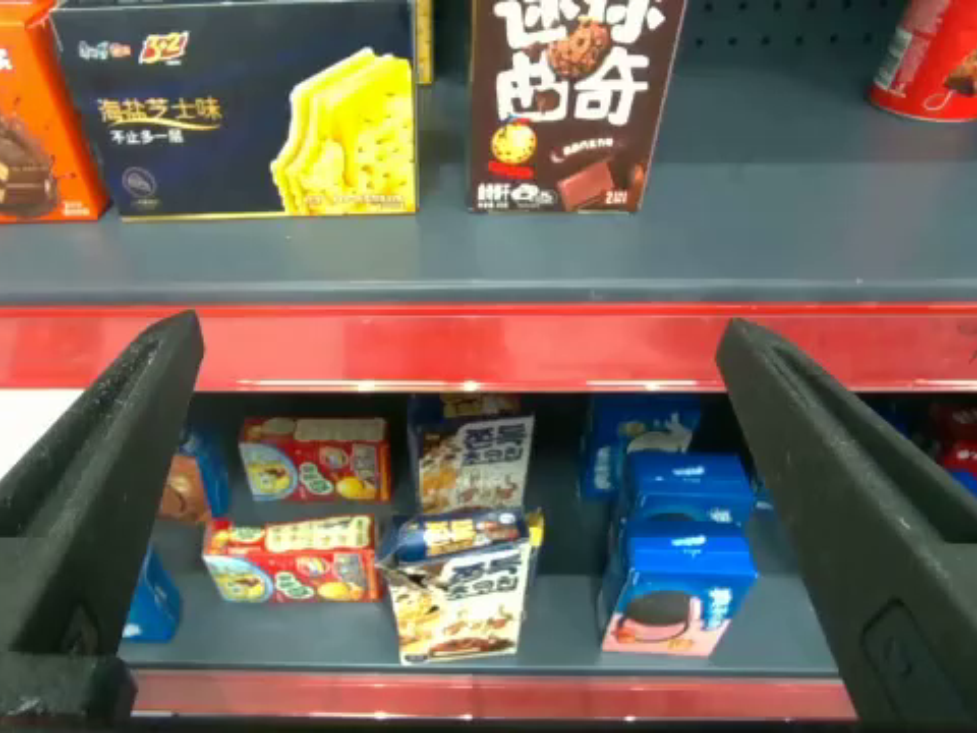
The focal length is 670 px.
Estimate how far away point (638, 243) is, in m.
0.334
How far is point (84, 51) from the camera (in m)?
0.296
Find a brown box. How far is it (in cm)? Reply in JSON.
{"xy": [572, 60], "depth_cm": 30.2}
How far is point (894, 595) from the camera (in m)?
0.080
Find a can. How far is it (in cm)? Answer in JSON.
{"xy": [961, 39], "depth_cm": 40.7}
